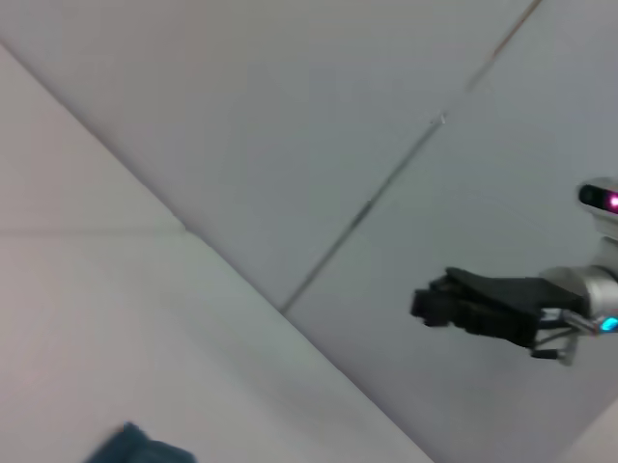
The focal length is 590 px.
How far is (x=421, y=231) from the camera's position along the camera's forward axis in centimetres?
75.8

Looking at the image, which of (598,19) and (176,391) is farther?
(598,19)

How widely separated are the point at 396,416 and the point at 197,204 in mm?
403

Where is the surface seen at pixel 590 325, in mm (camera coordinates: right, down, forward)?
(237, 75, 488)

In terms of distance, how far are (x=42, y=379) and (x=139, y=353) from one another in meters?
0.109

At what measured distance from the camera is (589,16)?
68.1 cm

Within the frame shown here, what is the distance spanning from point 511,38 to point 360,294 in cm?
36.7

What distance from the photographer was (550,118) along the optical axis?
2.305 feet

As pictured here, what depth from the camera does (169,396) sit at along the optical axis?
48.3cm

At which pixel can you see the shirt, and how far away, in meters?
(136, 448), 0.391 meters

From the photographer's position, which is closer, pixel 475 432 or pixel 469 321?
pixel 469 321

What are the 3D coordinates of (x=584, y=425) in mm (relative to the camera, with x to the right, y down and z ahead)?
(341, 231, 717)

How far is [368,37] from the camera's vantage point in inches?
29.97

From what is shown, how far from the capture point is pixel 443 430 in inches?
30.01

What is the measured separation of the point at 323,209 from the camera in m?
0.796

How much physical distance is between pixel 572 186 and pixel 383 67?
0.272 metres

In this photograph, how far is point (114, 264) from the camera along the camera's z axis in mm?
605

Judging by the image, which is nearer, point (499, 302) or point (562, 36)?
point (499, 302)
